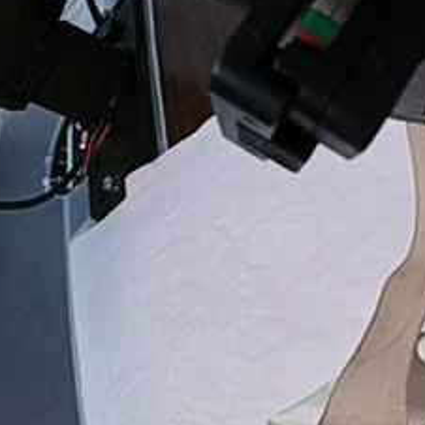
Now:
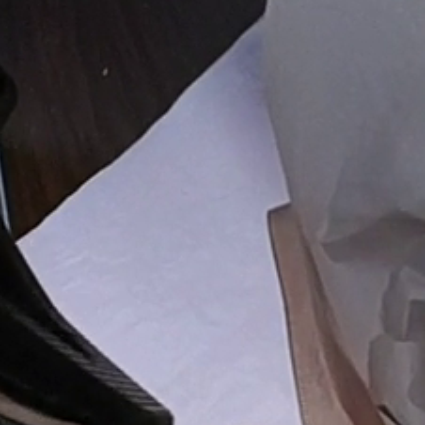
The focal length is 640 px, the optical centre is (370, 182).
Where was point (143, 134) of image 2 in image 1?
hidden
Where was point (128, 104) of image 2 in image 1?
hidden
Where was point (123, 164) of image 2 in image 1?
hidden
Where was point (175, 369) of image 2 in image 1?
[314, 246]
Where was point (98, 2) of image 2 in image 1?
out of view
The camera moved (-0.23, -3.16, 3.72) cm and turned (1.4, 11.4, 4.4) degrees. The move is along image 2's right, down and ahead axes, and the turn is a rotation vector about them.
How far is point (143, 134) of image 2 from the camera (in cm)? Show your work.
In image 1: hidden, so can't triangulate
Estimated depth ≈ 28.0 cm
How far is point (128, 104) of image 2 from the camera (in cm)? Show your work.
In image 1: hidden, so can't triangulate
Estimated depth ≈ 29.2 cm
